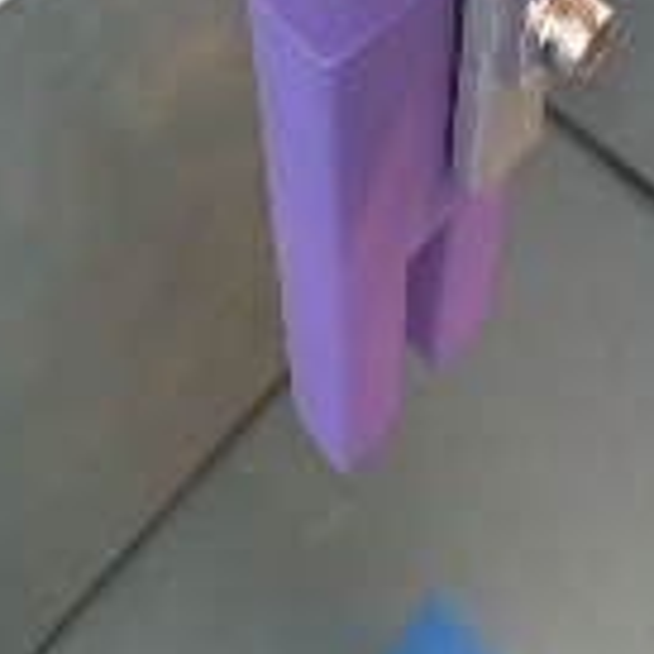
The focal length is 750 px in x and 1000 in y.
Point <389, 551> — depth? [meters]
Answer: About 0.407 meters
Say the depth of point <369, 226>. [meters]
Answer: About 0.145 meters
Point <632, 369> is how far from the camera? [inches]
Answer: About 17.4 inches
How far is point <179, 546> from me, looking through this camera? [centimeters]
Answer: About 41.7 centimeters
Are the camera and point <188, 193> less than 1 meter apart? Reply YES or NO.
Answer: YES
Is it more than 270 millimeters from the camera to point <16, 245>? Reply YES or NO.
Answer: YES
